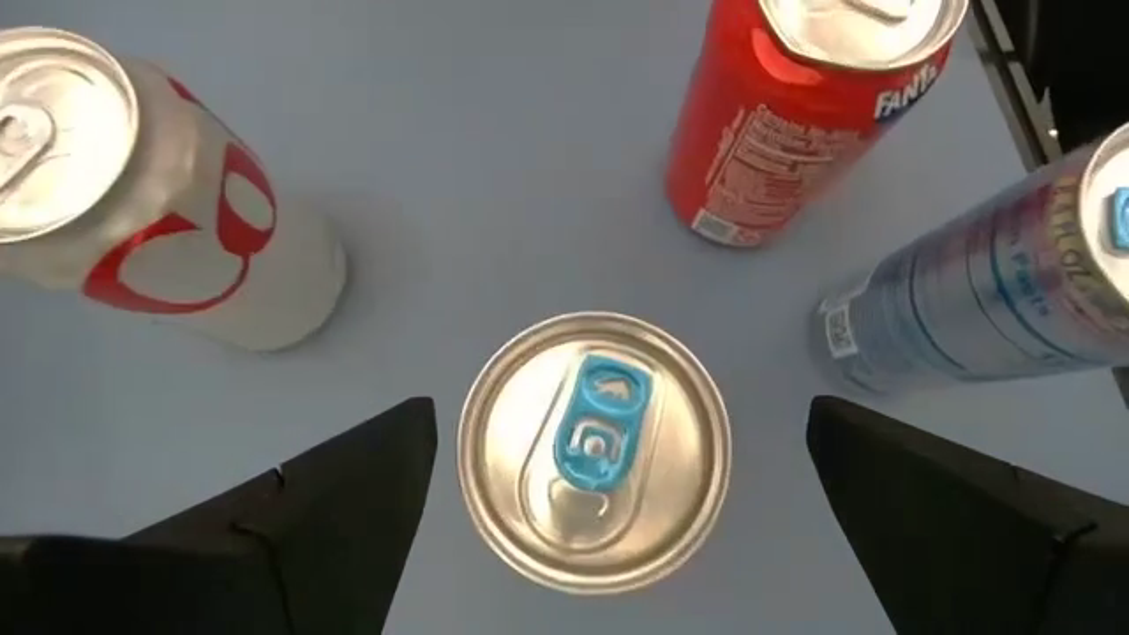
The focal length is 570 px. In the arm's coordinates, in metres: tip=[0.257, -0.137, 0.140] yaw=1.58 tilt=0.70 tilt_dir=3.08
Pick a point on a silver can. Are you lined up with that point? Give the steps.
Silver can: at (994, 302)
Where the gripper would land if lowered straight down: (622, 422)
Offset right in the picture ≈ 0.096 m
Offset up in the picture ≈ 0.033 m
Picture right, in the arm's axes = (cos(yaw), sin(yaw)) = (cos(1.58), sin(1.58)) = (-0.009, 1.000)
Picture up, in the arm's axes = (-sin(yaw), cos(yaw)) = (-1.000, -0.009)
Move = offset right × picture right + offset up × picture up = 0.096 × (-0.009, 1.000) + 0.033 × (-1.000, -0.009) = (-0.034, 0.096) m
Goal = tip + move = (0.257, -0.137) + (-0.034, 0.096) = (0.223, -0.041) m
Length of the move = √((-0.034)² + 0.096²) = 0.102 m
Lined up (within 0.02 m)? 0.102 ≥ 0.02, so no
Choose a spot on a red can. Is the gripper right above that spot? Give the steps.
Red can: at (817, 67)
Where the gripper would land if lowered straight down: (622, 422)
Offset right in the picture ≈ 0.050 m
Offset up in the picture ≈ 0.087 m
Picture right, in the arm's axes = (cos(yaw), sin(yaw)) = (cos(1.58), sin(1.58)) = (-0.009, 1.000)
Picture up, in the arm's axes = (-sin(yaw), cos(yaw)) = (-1.000, -0.009)
Move = offset right × picture right + offset up × picture up = 0.050 × (-0.009, 1.000) + 0.087 × (-1.000, -0.009) = (-0.087, 0.049) m
Goal = tip + move = (0.257, -0.137) + (-0.087, 0.049) = (0.170, -0.088) m
Length of the move = √((-0.087)² + 0.049²) = 0.100 m
Lined up (within 0.02 m)? 0.100 ≥ 0.02, so no
